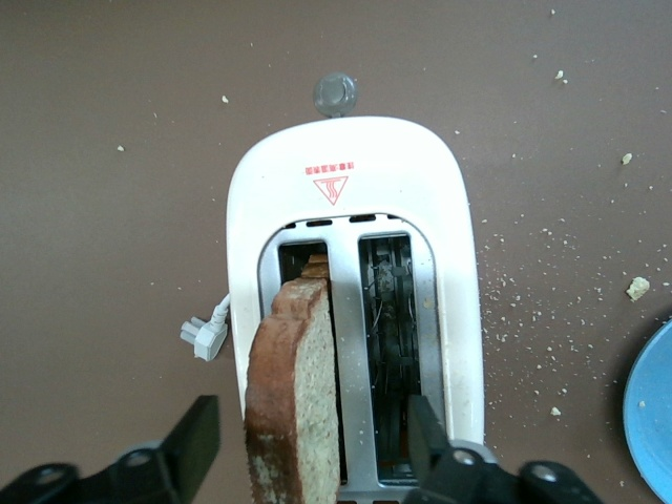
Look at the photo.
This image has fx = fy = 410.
When the bread at (290, 394) is moved to the blue plate at (647, 406), does it go right or left in the photo? right
Should the gripper move down or up in the image to line up with the bread at (290, 394)? up
